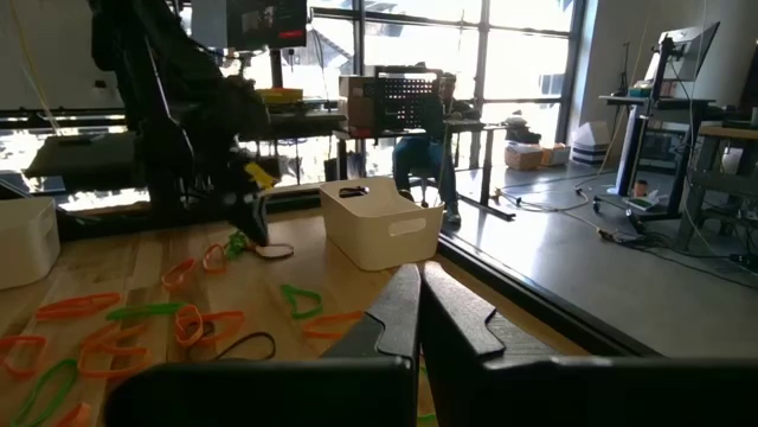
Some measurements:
**What is the projected distance from the fingertips to the white basket at (x=383, y=230) along the approach direction, in centimeters? Tell me briefly.**
Around 37 cm forward.

